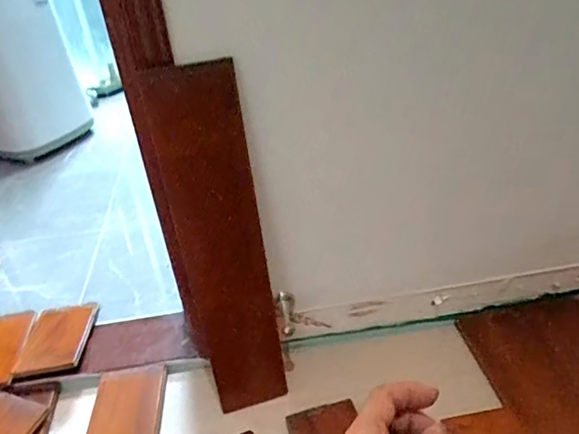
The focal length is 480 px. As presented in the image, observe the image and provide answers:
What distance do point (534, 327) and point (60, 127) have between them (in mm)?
1940

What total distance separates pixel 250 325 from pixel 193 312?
106 millimetres

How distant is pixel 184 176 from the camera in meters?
0.719

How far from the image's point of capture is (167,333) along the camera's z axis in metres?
1.083

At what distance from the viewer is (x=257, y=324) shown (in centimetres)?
85.1

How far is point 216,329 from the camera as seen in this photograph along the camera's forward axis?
860 mm

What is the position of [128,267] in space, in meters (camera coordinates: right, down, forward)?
(-0.449, 0.140, 1.350)

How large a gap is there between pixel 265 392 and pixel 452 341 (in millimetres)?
432

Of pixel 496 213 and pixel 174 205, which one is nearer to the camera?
pixel 174 205

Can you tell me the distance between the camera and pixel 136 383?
0.970 meters

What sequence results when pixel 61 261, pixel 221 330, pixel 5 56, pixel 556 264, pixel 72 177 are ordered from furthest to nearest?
pixel 72 177 → pixel 5 56 → pixel 61 261 → pixel 556 264 → pixel 221 330

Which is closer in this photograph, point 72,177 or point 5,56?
point 5,56

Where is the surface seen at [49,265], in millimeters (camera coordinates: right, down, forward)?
(-700, 142, 1410)

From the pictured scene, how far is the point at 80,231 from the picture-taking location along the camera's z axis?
1560 millimetres

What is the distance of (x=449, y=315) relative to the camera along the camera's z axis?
1.052 m

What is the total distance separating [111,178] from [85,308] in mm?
1012

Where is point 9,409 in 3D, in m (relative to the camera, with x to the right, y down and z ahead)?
(-0.527, 0.363, 0.912)

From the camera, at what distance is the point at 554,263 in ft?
3.378

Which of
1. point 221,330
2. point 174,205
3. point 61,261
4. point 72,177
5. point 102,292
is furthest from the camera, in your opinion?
point 72,177

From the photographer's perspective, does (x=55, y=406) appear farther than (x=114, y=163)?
No

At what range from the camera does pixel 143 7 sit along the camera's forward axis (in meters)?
0.603

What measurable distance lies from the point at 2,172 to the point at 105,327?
1302 mm

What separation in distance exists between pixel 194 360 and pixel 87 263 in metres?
0.531
